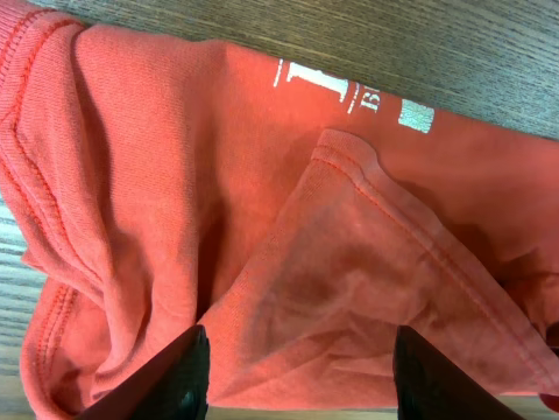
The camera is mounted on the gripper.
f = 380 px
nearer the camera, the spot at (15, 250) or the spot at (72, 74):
The spot at (72, 74).
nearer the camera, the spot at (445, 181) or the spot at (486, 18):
The spot at (486, 18).
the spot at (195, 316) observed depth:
15 centimetres.
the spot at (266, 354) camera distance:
16 centimetres.
